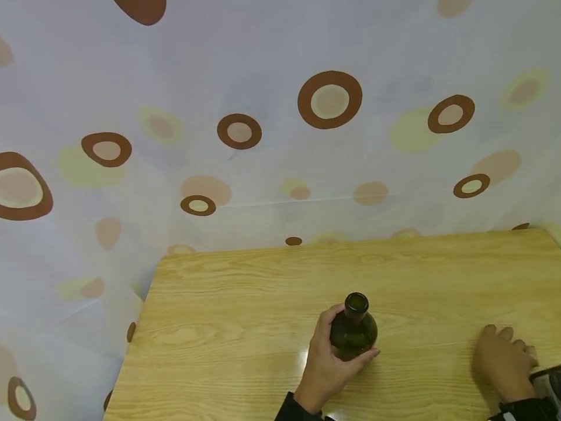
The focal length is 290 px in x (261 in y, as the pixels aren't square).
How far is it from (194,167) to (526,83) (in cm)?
57.4

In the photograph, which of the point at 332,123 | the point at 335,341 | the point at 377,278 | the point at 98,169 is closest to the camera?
the point at 335,341

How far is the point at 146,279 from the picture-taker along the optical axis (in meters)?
0.750

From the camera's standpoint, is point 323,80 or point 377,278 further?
point 377,278

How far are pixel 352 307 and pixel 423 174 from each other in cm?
36.6

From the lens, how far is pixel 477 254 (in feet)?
2.171

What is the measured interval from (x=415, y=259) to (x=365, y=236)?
13.2cm

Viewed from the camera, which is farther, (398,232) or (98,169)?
(398,232)

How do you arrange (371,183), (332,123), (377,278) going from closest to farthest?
(332,123), (371,183), (377,278)

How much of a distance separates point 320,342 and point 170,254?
1.706 ft

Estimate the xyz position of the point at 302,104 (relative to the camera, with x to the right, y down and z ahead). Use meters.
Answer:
(0.035, -0.186, 0.455)

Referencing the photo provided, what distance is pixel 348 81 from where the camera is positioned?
16.59 inches

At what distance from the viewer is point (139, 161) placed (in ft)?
1.769

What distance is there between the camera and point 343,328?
0.406 m

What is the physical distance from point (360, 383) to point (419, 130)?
51.3 centimetres

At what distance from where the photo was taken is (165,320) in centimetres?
67.0

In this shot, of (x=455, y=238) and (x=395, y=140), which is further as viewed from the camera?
(x=455, y=238)

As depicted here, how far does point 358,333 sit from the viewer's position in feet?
1.267

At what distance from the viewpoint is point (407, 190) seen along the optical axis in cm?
60.6

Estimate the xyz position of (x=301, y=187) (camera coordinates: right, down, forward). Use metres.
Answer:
(0.045, -0.054, 0.604)

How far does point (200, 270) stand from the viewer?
29.49 inches

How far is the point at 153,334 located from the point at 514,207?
34.43 inches

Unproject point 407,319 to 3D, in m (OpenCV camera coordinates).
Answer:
(0.265, 0.251, 0.586)
